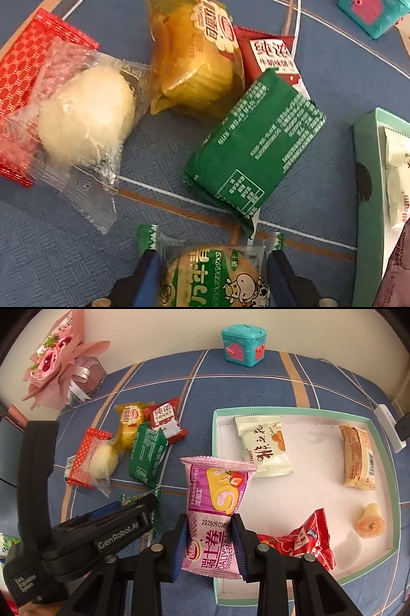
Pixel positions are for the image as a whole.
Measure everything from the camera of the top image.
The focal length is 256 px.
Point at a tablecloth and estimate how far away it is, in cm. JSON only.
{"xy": [17, 271], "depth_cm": 11.4}
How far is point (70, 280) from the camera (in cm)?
12.1
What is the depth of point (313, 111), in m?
0.116
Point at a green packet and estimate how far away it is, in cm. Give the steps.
Position in the image: (254, 147)
Edges: (223, 119), (287, 174)
Apparent size = sqrt((287 - 223)^2 + (174 - 119)^2) = 84 px
True size ≈ 4.2 cm
Distance from the camera = focal length * true size / apparent size = 256 * 4.2 / 84 = 12.8 cm
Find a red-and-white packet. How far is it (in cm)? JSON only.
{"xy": [271, 55], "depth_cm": 15.7}
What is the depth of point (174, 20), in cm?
12.2
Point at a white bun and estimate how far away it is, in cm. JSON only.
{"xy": [83, 118], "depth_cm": 10.3}
